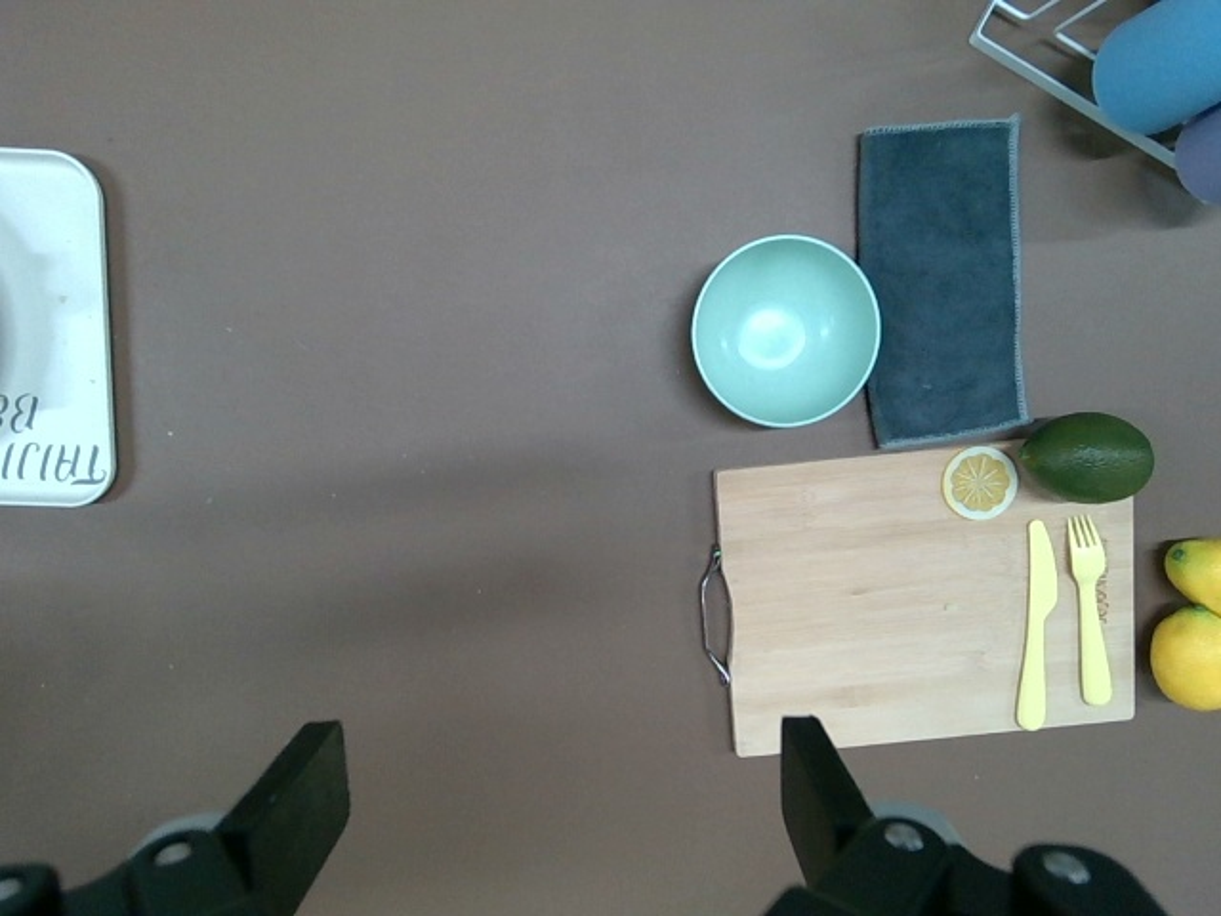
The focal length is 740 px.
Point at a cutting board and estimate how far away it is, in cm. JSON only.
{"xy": [916, 603], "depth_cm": 58.3}
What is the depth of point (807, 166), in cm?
55.4
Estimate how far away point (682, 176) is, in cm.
55.4
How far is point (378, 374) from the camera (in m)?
0.568
